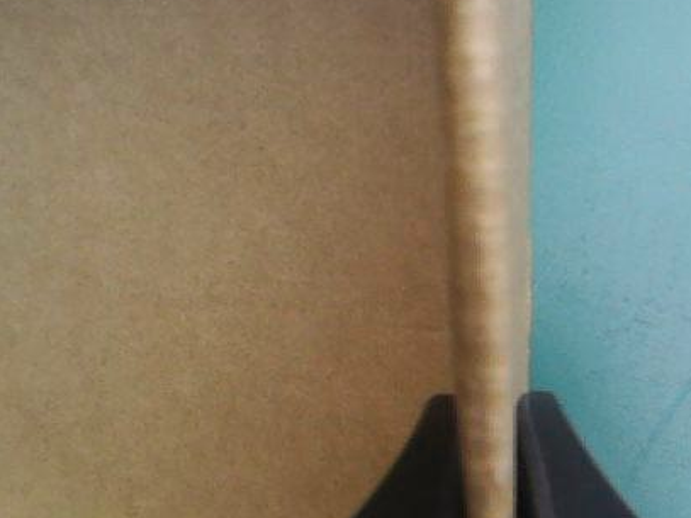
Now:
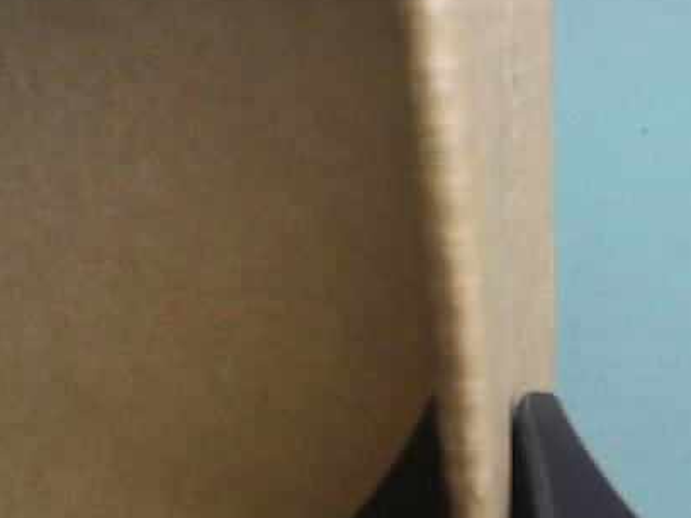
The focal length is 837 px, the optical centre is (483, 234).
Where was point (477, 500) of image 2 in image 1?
moved
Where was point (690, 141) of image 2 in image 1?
out of view
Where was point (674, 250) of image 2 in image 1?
out of view
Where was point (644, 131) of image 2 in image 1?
out of view
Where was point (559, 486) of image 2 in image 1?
on the gripper
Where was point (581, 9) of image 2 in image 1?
out of view
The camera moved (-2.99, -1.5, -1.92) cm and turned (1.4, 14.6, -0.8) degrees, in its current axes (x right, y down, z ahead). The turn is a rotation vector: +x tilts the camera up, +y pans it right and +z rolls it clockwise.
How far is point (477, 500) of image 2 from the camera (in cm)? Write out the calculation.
In image 1: it moved, so can't triangulate
Depth ≈ 8.8 cm
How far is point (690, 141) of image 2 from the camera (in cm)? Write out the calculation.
In image 1: out of view, so can't triangulate
Depth ≈ 46.5 cm
